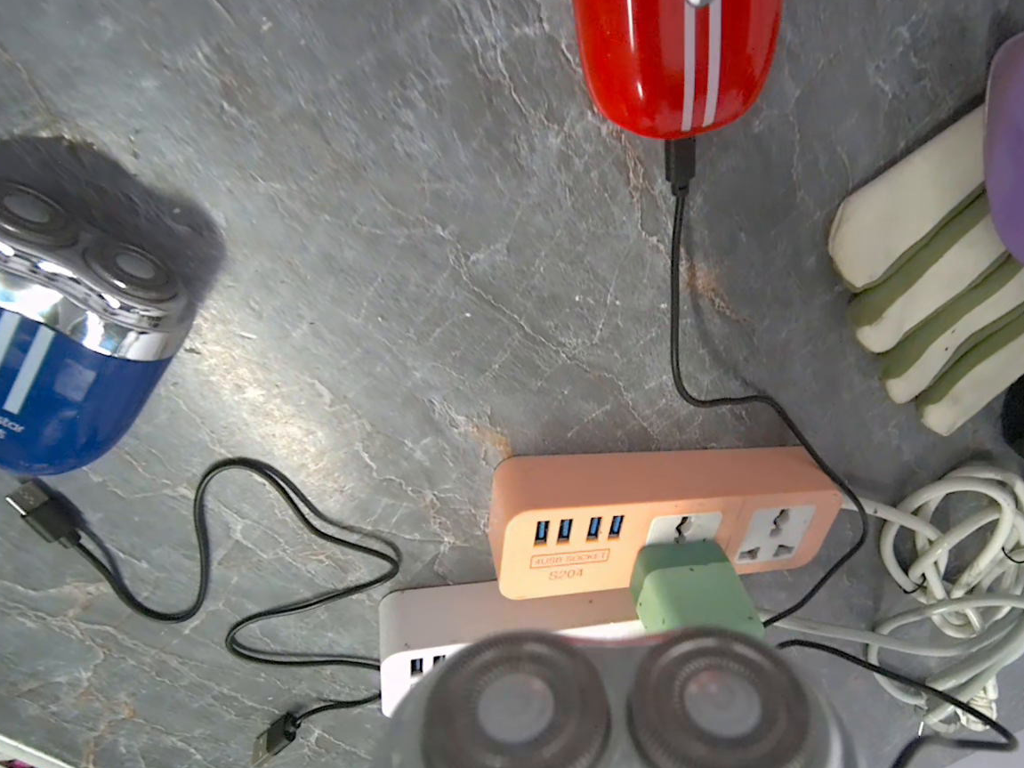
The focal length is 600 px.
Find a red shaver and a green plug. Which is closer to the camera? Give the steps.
Red shaver: at (677, 14), depth ≈ 14.6 cm
Green plug: at (691, 590), depth ≈ 24.1 cm
Compare the depths: 14.6 < 24.1
Closer to the camera: red shaver
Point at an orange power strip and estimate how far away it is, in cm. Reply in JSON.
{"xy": [659, 520], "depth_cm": 25.1}
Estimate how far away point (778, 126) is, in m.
0.202
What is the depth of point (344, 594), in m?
0.264
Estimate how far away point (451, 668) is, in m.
0.067
